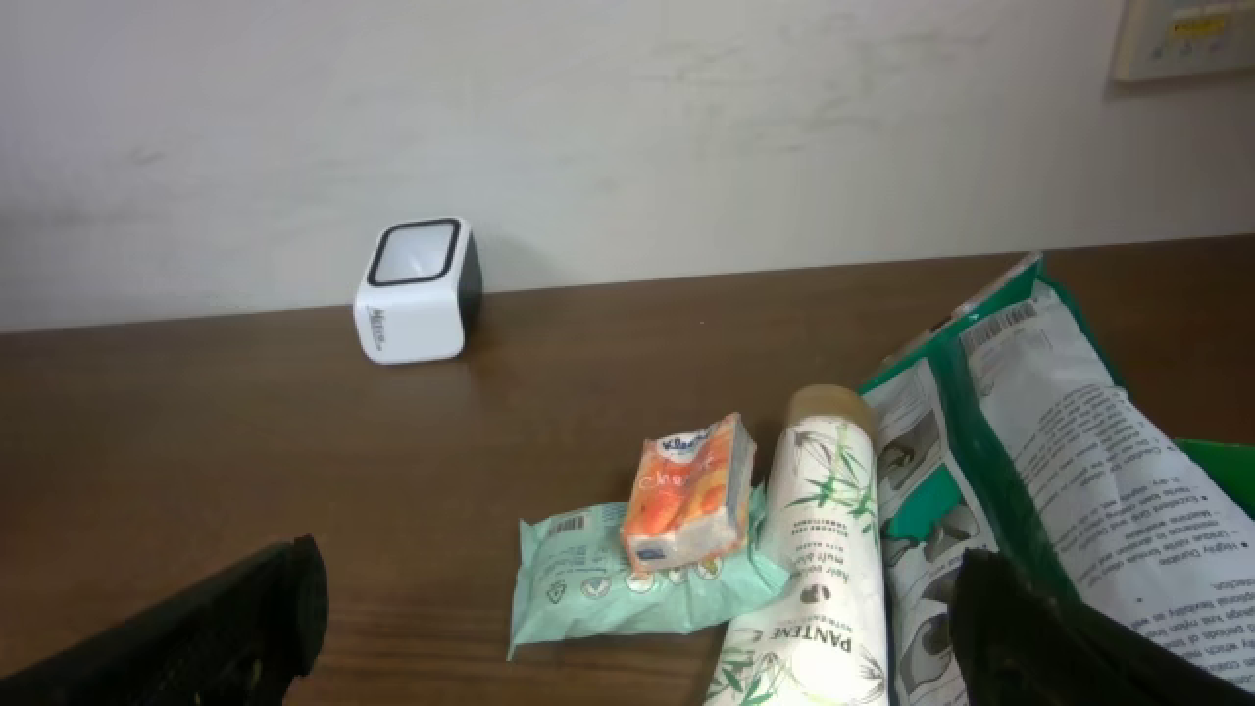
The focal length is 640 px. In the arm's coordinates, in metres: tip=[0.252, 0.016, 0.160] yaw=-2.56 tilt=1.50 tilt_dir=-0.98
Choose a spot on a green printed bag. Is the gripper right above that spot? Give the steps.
Green printed bag: at (1061, 452)
Going straight down, the gripper lands: below the picture
Error right in the picture ≈ 0.141 m
Error up in the picture ≈ 0.109 m
Picture right, in the arm's axes = (cos(yaw), sin(yaw)) = (cos(-2.56), sin(-2.56)) = (-0.836, -0.549)
Picture up, in the arm's axes = (-sin(yaw), cos(yaw)) = (0.549, -0.836)
Move = error right × picture right + error up × picture up = 0.141 × (-0.836, -0.549) + 0.109 × (0.549, -0.836) = (-0.058, -0.169) m
New position = tip + move = (0.252, 0.016) + (-0.058, -0.169) = (0.194, -0.153) m
Distance to move = √((-0.058)² + (-0.169)²) = 0.179 m
Lined up (within 0.02 m)? 0.179 ≥ 0.02, so no
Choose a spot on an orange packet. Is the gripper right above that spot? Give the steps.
Orange packet: at (691, 489)
Going straight down, the gripper lands: below the picture
Error right in the picture ≈ 0.014 m
Error up in the picture ≈ 0.141 m
Picture right, in the arm's axes = (cos(yaw), sin(yaw)) = (cos(-2.56), sin(-2.56)) = (-0.836, -0.549)
Picture up, in the arm's axes = (-sin(yaw), cos(yaw)) = (0.549, -0.836)
Move = error right × picture right + error up × picture up = 0.014 × (-0.836, -0.549) + 0.141 × (0.549, -0.836) = (0.066, -0.126) m
New position = tip + move = (0.252, 0.016) + (0.066, -0.126) = (0.318, -0.110) m
Distance to move = √(0.066² + (-0.126)²) = 0.142 m
Lined up (within 0.02 m)? 0.142 ≥ 0.02, so no
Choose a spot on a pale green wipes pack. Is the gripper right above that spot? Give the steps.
Pale green wipes pack: at (587, 569)
Going straight down, the gripper lands: below the picture
Error right in the picture ≈ -0.036 m
Error up in the picture ≈ 0.130 m
Picture right, in the arm's axes = (cos(yaw), sin(yaw)) = (cos(-2.56), sin(-2.56)) = (-0.836, -0.549)
Picture up, in the arm's axes = (-sin(yaw), cos(yaw)) = (0.549, -0.836)
Move = error right × picture right + error up × picture up = -0.036 × (-0.836, -0.549) + 0.130 × (0.549, -0.836) = (0.101, -0.089) m
New position = tip + move = (0.252, 0.016) + (0.101, -0.089) = (0.353, -0.073) m
Distance to move = √(0.101² + (-0.089)²) = 0.135 m
Lined up (within 0.02 m)? 0.135 ≥ 0.02, so no
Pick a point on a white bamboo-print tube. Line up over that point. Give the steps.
White bamboo-print tube: at (814, 550)
Going straight down, the gripper lands: below the picture
Error right in the picture ≈ 0.060 m
Error up in the picture ≈ 0.122 m
Picture right, in the arm's axes = (cos(yaw), sin(yaw)) = (cos(-2.56), sin(-2.56)) = (-0.836, -0.549)
Picture up, in the arm's axes = (-sin(yaw), cos(yaw)) = (0.549, -0.836)
Move = error right × picture right + error up × picture up = 0.060 × (-0.836, -0.549) + 0.122 × (0.549, -0.836) = (0.017, -0.135) m
New position = tip + move = (0.252, 0.016) + (0.017, -0.135) = (0.269, -0.119) m
Distance to move = √(0.017² + (-0.135)²) = 0.136 m
Lined up before moving (within 0.02 m)? 0.136 ≥ 0.02, so no
